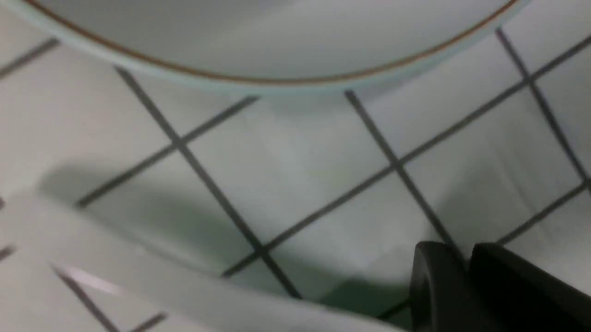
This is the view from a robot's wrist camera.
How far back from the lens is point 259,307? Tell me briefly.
Looking through the camera, point 259,307 is about 11.1 centimetres away.
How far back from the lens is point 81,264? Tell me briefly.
Looking through the camera, point 81,264 is about 10.5 centimetres away.
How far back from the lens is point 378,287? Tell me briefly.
Looking through the camera, point 378,287 is about 12.4 centimetres away.
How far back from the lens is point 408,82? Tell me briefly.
Looking through the camera, point 408,82 is about 11.4 centimetres away.
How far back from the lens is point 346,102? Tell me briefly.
Looking through the camera, point 346,102 is about 11.3 centimetres away.
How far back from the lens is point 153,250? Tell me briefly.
Looking through the camera, point 153,250 is about 10.7 centimetres away.
